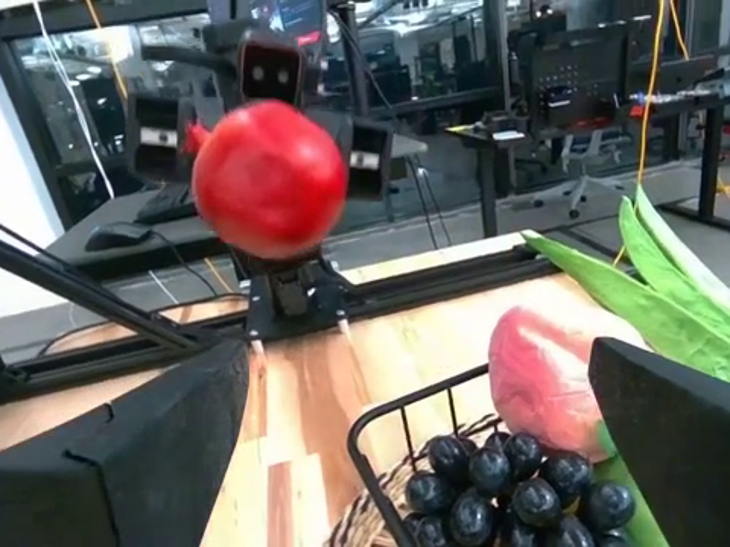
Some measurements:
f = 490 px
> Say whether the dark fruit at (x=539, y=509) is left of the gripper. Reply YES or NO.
NO
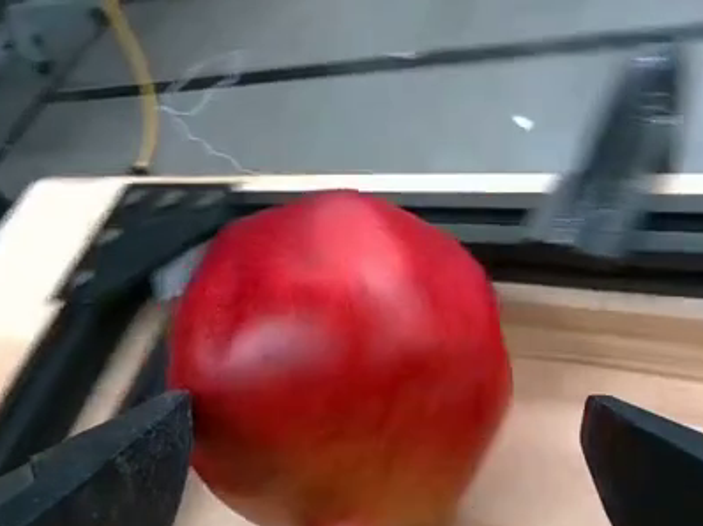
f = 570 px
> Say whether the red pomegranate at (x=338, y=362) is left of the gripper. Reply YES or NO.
YES
